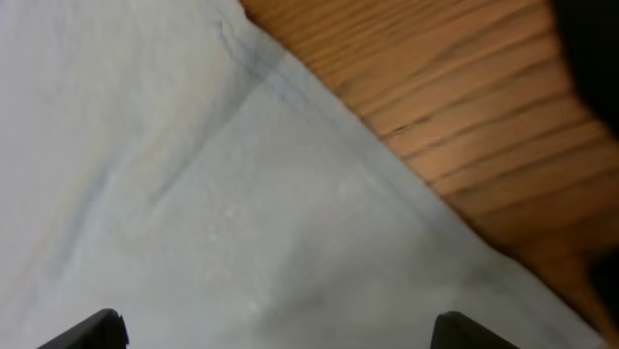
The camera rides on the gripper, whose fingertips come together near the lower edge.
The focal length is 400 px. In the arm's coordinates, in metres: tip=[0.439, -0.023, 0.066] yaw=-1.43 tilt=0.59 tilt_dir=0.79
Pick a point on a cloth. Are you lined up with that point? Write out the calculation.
Cloth: pixel (137, 173)
Going straight down, the gripper lands at: (347, 277)
Error right in the picture ~ -0.111 m
Error up in the picture ~ 0.044 m
Picture right, in the arm's axes = (cos(yaw), sin(yaw)) = (cos(-1.43), sin(-1.43)) = (0.140, -0.990)
Picture up, in the arm's axes = (-sin(yaw), cos(yaw)) = (0.990, 0.140)
Move = error right * picture right + error up * picture up = -0.111 * (0.140, -0.990) + 0.044 * (0.990, 0.140) = (0.028, 0.116) m
New position = tip + move = (0.439, -0.023) + (0.028, 0.116) = (0.467, 0.093) m
Distance to move = sqrt(0.028**2 + 0.116**2) = 0.119 m
Lined up (within 0.02 m)? 0.119 >= 0.02, so no
